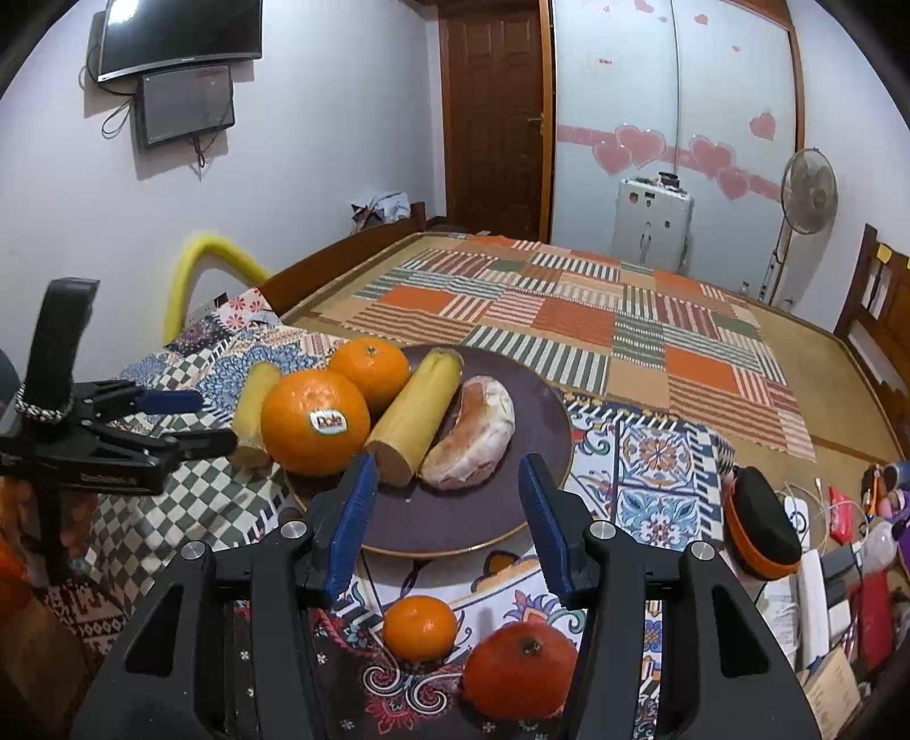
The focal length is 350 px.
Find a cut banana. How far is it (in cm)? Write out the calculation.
Location: (418, 416)
Edge pixels: (391, 403), (439, 427)
Apparent size = sqrt((439 - 391)**2 + (427 - 403)**2) = 54 px
Physical size ~ 3.4 cm
Depth = focal length * physical size / apparent size = 350 * 3.4 / 54 = 22.0 cm
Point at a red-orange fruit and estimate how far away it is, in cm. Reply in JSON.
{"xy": [518, 669], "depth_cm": 9.7}
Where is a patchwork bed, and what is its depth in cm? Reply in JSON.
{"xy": [569, 308], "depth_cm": 81.1}
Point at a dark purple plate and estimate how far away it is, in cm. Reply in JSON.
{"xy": [489, 524], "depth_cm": 17.6}
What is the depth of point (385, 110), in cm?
176.8
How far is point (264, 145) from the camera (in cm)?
113.8
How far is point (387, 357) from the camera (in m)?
0.249
